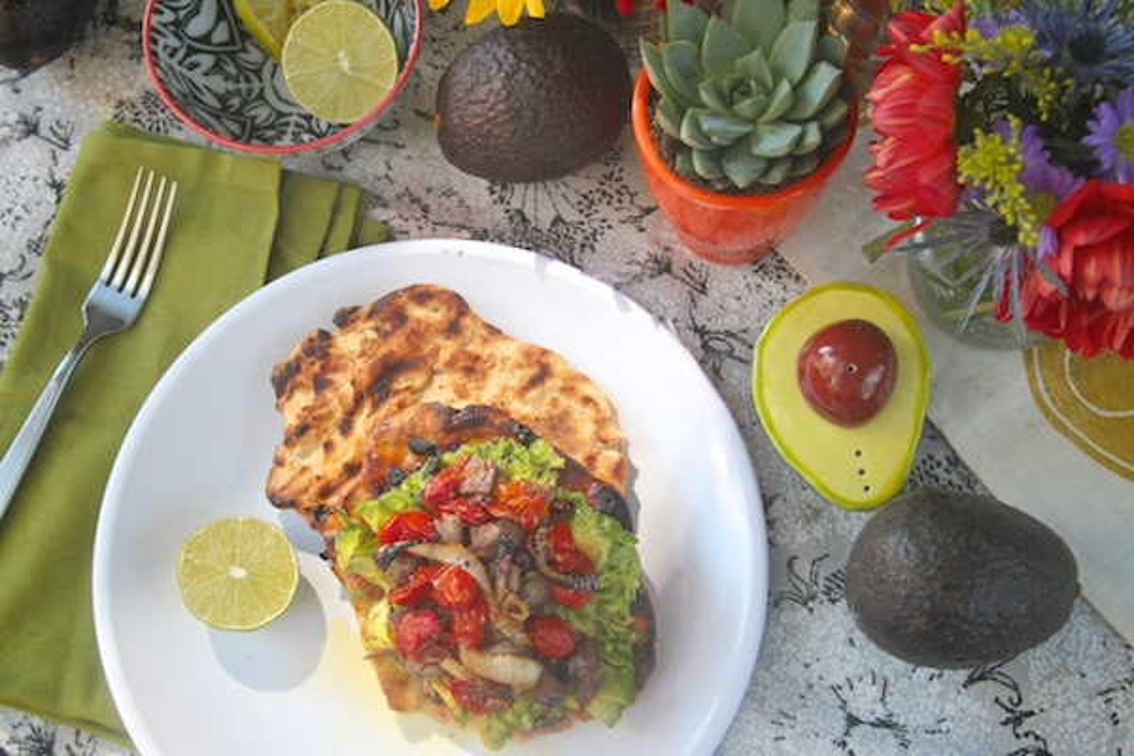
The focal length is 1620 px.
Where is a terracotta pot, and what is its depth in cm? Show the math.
Pixel: (728, 212)
Endpoints: (645, 174), (804, 216)
Size in the image = sqrt((804 - 645)^2 + (216 - 174)^2) = 164 px
Real size: about 6.7 cm
Distance from the camera = focal length * real size / size in the image = 1620 * 6.7 / 164 = 66.2 cm
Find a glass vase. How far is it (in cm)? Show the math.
Pixel: (961, 292)
Endpoints: (913, 237), (1008, 348)
Size in the image = sqrt((1008 - 913)^2 + (348 - 237)^2) = 146 px
Real size: about 6.0 cm
Distance from the camera = focal length * real size / size in the image = 1620 * 6.0 / 146 = 66.6 cm
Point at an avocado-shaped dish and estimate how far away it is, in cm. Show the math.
Pixel: (843, 390)
Endpoints: (828, 284), (860, 507)
Size in the image = sqrt((860 - 828)^2 + (507 - 284)^2) = 225 px
Real size: about 9.2 cm
Distance from the camera = focal length * real size / size in the image = 1620 * 9.2 / 225 = 66.2 cm
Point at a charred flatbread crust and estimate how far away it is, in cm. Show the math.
Pixel: (414, 375)
Endpoints: (278, 401), (596, 386)
Size in the image = sqrt((596 - 278)^2 + (401 - 386)^2) = 318 px
Real size: about 14.0 cm
Distance from the camera = focal length * real size / size in the image = 1620 * 14.0 / 318 = 71.3 cm
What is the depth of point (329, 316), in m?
0.729
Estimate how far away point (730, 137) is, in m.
0.614
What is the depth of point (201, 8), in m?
0.730
